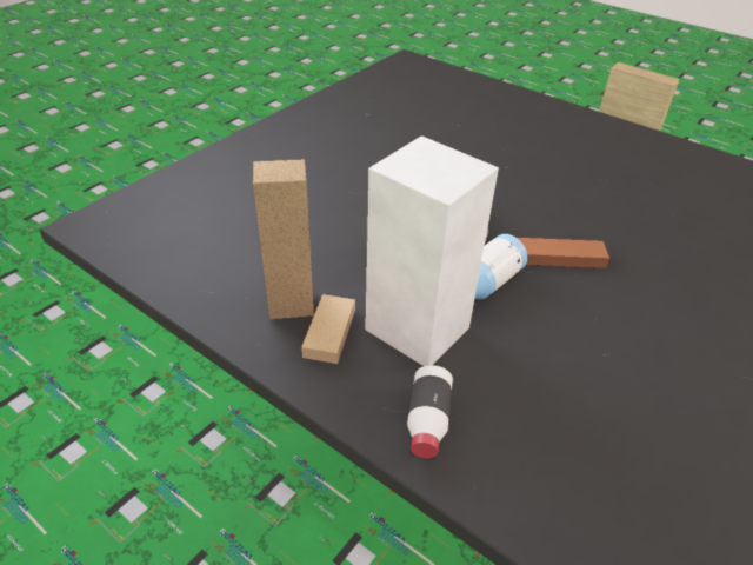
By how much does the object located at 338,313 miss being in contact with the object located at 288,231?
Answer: Approx. 0.7 cm.
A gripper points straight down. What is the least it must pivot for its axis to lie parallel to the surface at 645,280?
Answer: Approx. 90 deg.
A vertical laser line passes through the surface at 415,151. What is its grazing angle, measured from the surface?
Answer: Approx. 90 deg.
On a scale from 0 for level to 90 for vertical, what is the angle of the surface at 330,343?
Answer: Approx. 0 deg.
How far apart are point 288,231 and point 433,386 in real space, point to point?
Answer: Approx. 25.9 cm.
